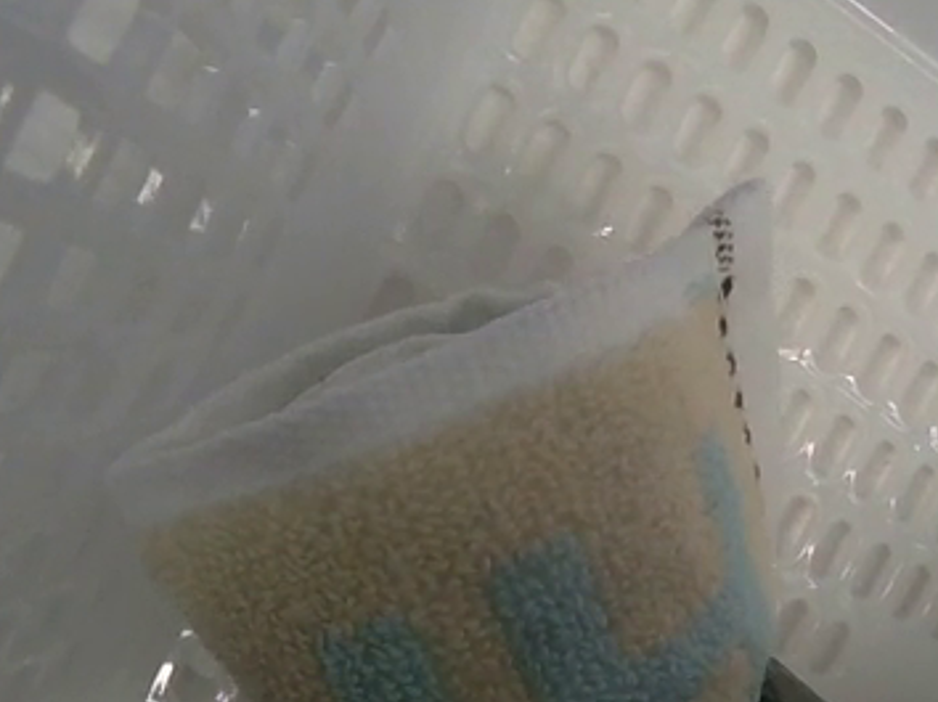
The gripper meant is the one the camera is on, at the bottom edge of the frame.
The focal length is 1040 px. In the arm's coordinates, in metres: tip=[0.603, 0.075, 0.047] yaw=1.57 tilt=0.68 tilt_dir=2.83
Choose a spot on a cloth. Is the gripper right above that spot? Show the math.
Cloth: pixel (465, 536)
Where the gripper would land: (556, 669)
Gap right in the image ≈ -0.019 m
Gap up in the image ≈ 0.034 m
Image right, in the arm's axes = (cos(yaw), sin(yaw)) = (cos(1.57), sin(1.57)) = (0.001, 1.000)
Image up, in the arm's axes = (-sin(yaw), cos(yaw)) = (-1.000, 0.001)
Move = gap right × image right + gap up × image up = -0.019 × (0.001, 1.000) + 0.034 × (-1.000, 0.001) = (-0.034, -0.019) m
New position = tip + move = (0.603, 0.075) + (-0.034, -0.019) = (0.569, 0.056) m
Distance to move = √((-0.034)² + (-0.019)²) = 0.039 m
Lined up (within 0.02 m)? 0.039 ≥ 0.02, so no
